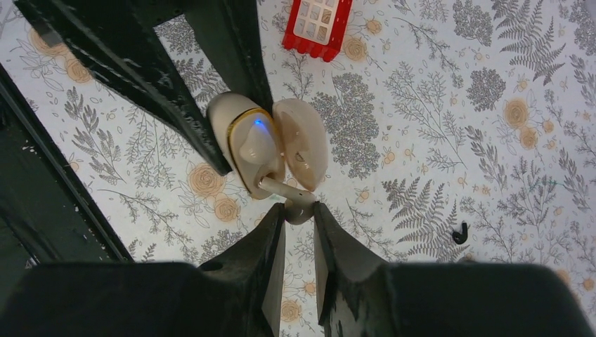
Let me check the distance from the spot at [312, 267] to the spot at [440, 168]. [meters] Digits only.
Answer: 0.213
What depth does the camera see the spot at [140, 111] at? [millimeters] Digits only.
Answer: 332
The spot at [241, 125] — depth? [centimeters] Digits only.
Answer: 11.8
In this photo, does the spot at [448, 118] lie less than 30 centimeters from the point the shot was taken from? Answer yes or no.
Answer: no
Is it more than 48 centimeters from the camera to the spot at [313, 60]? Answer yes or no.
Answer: no
